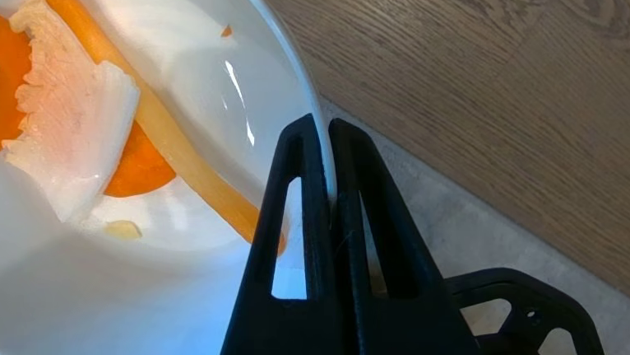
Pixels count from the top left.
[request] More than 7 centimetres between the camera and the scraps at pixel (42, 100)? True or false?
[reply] true
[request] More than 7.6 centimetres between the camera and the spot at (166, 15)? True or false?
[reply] true
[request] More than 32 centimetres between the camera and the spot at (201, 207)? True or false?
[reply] false
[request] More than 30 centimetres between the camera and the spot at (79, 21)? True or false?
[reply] false
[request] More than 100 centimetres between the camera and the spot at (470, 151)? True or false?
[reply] false
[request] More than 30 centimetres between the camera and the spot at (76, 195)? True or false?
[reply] false
